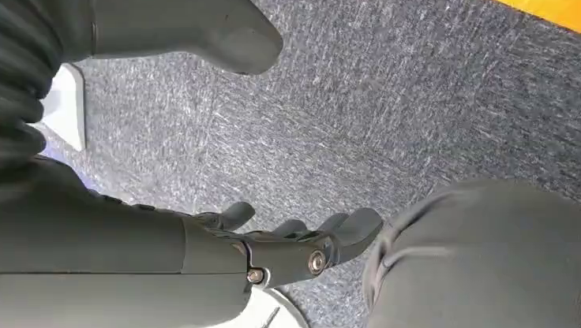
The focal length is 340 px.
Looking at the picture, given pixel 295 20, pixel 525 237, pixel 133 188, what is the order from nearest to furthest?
pixel 525 237
pixel 295 20
pixel 133 188

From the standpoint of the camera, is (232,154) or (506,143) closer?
(506,143)

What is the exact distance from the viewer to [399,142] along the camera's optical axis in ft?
2.156

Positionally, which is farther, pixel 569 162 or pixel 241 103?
pixel 241 103

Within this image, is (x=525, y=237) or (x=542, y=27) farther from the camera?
(x=542, y=27)

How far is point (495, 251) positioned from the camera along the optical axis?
7.81 inches

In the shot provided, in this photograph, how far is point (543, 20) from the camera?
485 mm

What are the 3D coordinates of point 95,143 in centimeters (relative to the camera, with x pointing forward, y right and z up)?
(122.4, -70.7, 7.6)

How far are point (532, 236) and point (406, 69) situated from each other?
18.07 inches

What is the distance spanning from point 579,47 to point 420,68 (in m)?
0.212

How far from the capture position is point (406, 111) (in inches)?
24.77

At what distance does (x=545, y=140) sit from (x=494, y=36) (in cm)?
18.2

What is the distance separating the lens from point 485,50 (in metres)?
0.532

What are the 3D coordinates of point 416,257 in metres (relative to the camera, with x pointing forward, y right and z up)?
(0.235, 0.087, -0.065)

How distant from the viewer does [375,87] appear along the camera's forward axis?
2.101ft

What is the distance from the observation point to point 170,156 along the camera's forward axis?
1.030 meters

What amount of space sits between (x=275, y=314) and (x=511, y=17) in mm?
902

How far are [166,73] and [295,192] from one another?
0.463 metres

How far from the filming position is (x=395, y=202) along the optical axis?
2.321 feet

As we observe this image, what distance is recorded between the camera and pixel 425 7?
0.551m

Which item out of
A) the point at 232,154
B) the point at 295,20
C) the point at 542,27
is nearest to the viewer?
the point at 542,27

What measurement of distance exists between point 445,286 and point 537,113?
0.460 metres

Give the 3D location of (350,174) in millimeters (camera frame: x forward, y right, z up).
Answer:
(739, 128, -23)
